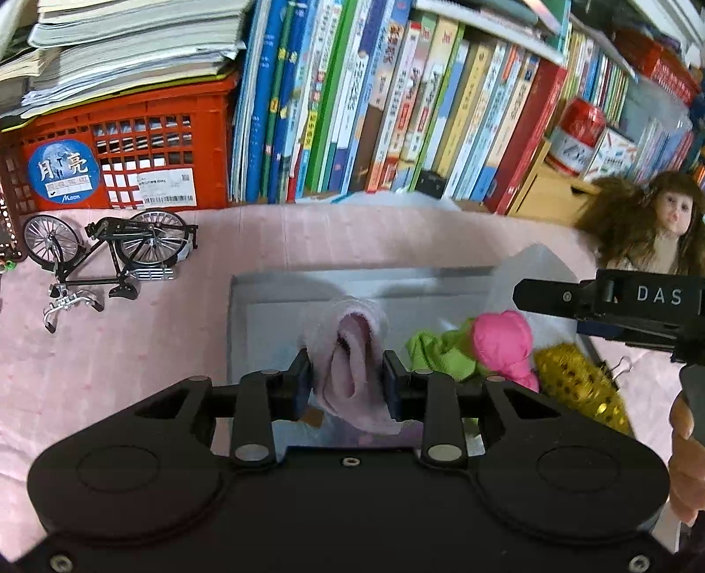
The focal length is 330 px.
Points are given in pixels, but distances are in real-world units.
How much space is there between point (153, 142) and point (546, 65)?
432 mm

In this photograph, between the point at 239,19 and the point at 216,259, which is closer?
the point at 239,19

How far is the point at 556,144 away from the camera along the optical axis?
1.173 ft

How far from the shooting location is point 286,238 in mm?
297

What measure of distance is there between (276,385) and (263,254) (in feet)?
0.636

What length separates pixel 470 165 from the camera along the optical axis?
398mm

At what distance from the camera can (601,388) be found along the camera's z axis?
0.512 ft

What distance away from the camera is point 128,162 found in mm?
241

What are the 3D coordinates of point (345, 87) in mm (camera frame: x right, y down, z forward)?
(-6, -184, 282)

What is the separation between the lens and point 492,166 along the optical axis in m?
0.401

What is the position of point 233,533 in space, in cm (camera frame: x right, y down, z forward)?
(-1.9, 4.0, 3.8)

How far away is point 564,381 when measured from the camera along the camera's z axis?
0.553ft

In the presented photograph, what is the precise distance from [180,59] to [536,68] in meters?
0.380

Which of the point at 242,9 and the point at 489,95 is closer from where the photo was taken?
the point at 242,9

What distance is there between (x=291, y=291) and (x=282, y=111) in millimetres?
164

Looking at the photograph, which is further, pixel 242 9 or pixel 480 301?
pixel 480 301

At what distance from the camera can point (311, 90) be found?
0.265m
